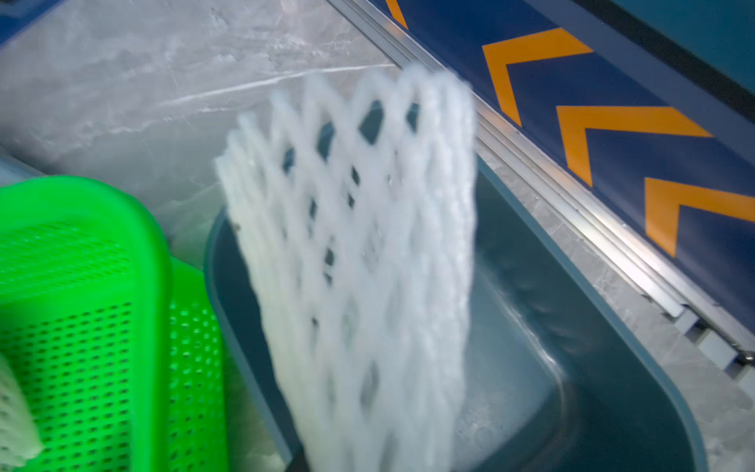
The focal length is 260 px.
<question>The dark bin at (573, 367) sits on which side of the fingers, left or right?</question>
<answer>Right.</answer>
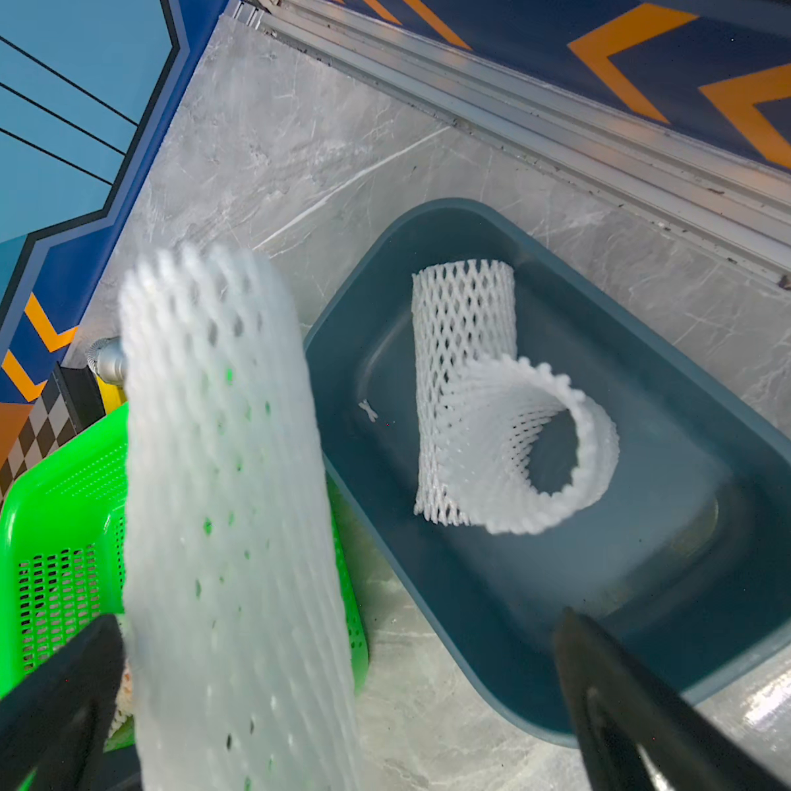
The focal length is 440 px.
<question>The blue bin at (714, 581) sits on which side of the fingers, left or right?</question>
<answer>Right.</answer>
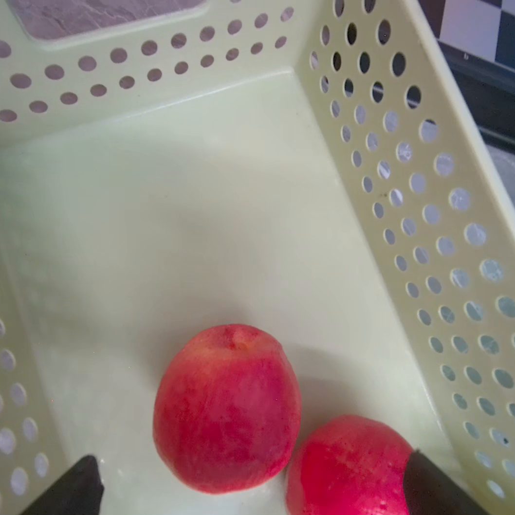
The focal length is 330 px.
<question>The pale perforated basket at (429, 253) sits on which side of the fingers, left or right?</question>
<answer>Right.</answer>
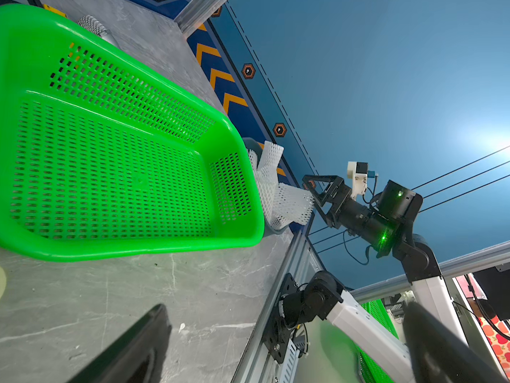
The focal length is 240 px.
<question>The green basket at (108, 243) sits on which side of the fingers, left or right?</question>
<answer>Left.</answer>
